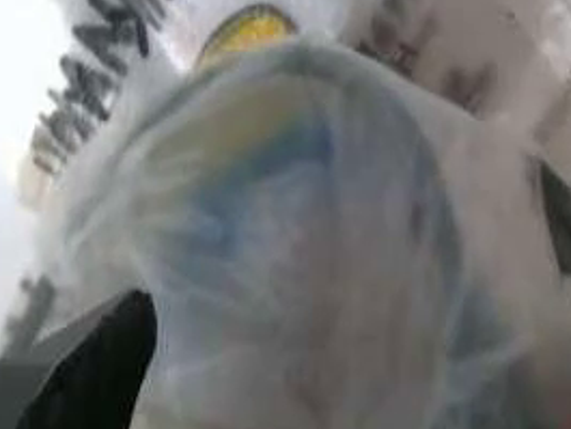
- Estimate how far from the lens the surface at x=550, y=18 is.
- approx. 43.5cm
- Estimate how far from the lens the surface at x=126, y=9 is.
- approx. 44.6cm
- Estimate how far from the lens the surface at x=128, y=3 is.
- approx. 44.4cm
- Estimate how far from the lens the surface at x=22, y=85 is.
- approx. 48.4cm
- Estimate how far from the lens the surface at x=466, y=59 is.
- approx. 44.2cm
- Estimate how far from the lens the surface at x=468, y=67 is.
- approx. 44.4cm
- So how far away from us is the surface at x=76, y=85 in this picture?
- approx. 47.1cm
